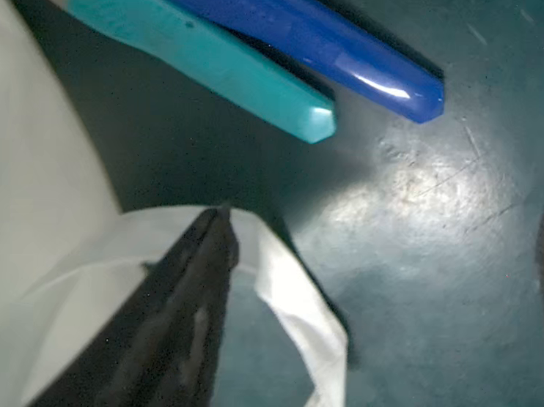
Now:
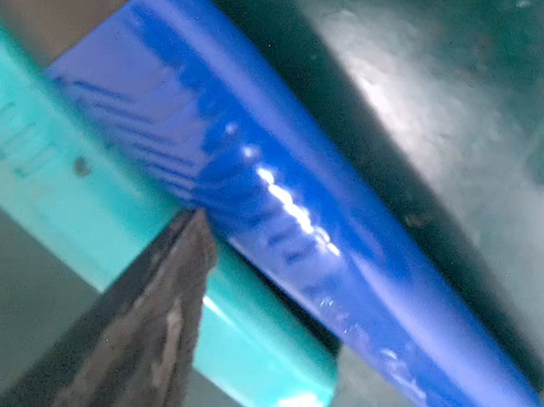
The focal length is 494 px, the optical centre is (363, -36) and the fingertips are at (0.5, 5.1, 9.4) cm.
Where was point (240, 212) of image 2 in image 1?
[244, 14]
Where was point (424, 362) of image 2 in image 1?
[342, 72]
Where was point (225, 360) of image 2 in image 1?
[259, 100]
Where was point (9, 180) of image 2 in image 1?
[165, 42]
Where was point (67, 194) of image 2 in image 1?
[187, 39]
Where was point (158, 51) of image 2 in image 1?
out of view
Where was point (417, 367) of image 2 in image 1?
[342, 76]
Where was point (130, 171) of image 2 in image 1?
[208, 24]
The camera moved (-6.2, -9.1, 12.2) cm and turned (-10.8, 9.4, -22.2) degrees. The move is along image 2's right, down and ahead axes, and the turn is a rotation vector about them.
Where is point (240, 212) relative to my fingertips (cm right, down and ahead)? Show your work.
In image 1: (244, 14)
Lens distortion: small
Without the rotation = (244, 14) rotated by (10.8, -9.4, 22.2) degrees = (162, -145)
Shift in y = -145 - 212 = -357 px
Pixels from centre = -145 - (-36) = -109 px
Depth = (focal length * move down - pixels from centre * move ahead) / shift = (494 * (-9.1) - (-109) * 12.2) / (-357) = (-4495.4 - (-1329.8)) / (-357) = -3165.6 / (-357) = 8.9 cm
Right of the camera ≈ -2.2 cm
Down from the camera ≈ 4.2 cm
Offset = (right, down, depth) - fingertips = (-2.2, 4.2, 8.9) - (0.5, 5.1, 9.4) = (-2.7, -0.9, -0.5) cm
Is that point where the fingertips would close? maybe
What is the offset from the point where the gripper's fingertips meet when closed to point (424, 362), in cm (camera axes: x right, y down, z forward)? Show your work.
In image 1: (342, 72)
Lens distortion: small
Without the rotation = (342, 72) rotated by (10.8, -9.4, 22.2) degrees = (241, -51)
Shift in y = -51 - 362 = -413 px
Pixels from centre = -51 - (-36) = -15 px
Depth = (focal length * move down - pixels from centre * move ahead) / shift = (494 * (-9.1) - (-15) * 12.2) / (-413) = (-4495.4 - (-183)) / (-413) = -4312.4 / (-413) = 10.4 cm
Right of the camera ≈ 1.3 cm
Down from the camera ≈ 7.8 cm
Offset = (right, down, depth) - fingertips = (1.3, 7.8, 10.4) - (0.5, 5.1, 9.4) = (0.8, 2.7, 1.0) cm
Is that point where the fingertips would close? no
